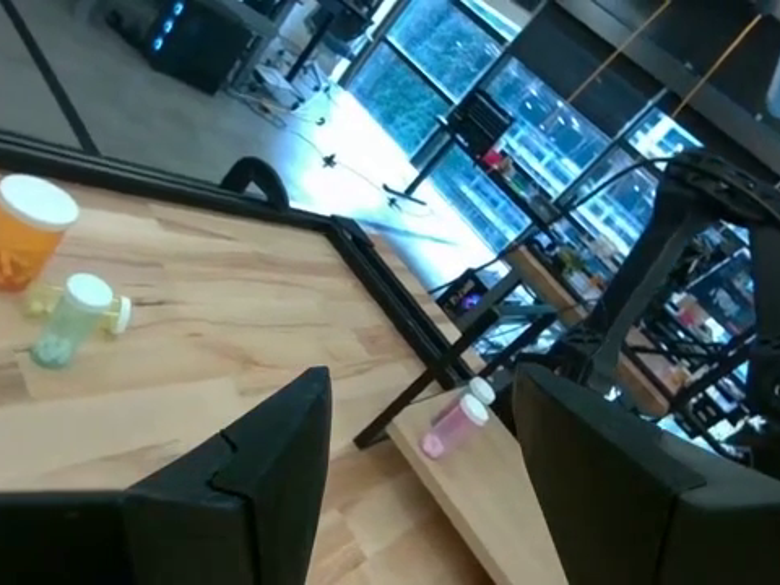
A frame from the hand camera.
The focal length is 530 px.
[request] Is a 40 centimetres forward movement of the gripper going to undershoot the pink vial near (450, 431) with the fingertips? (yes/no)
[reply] no
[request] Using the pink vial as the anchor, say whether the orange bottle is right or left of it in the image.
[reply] left
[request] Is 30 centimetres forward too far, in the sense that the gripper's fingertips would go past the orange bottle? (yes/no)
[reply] yes
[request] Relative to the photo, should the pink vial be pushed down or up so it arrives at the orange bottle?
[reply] up
